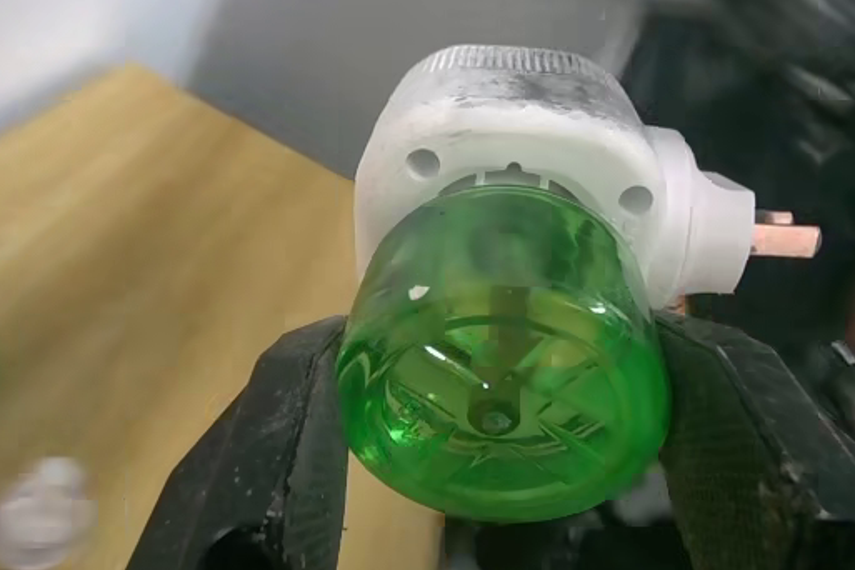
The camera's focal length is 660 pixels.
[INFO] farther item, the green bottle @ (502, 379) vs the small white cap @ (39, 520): The small white cap
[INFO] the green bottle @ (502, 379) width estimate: 4 centimeters
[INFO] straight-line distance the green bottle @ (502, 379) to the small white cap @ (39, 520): 22 centimeters
